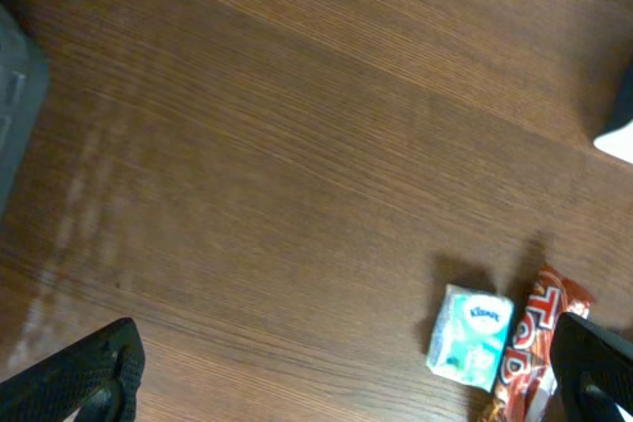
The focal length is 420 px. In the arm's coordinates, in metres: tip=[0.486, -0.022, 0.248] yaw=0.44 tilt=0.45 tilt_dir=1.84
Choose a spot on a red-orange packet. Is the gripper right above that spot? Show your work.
Red-orange packet: at (526, 384)
Spot straight below the gripper: (325, 227)
Error right in the image ≈ 0.164 m
Error up in the image ≈ -0.126 m
Image right, in the arm's axes = (cos(yaw), sin(yaw)) = (cos(0.44), sin(0.44)) = (0.905, 0.426)
Image up, in the arm's axes = (-sin(yaw), cos(yaw)) = (-0.426, 0.905)
Move = error right * image right + error up * image up = 0.164 * (0.905, 0.426) + (-0.126) * (-0.426, 0.905) = (0.202, -0.044) m
Target = tip + move = (0.486, -0.022) + (0.202, -0.044) = (0.688, -0.066) m
Distance to move = sqrt(0.202^2 + (-0.044)^2) = 0.207 m
Lined up (within 0.02 m)? 0.207 >= 0.02, so no
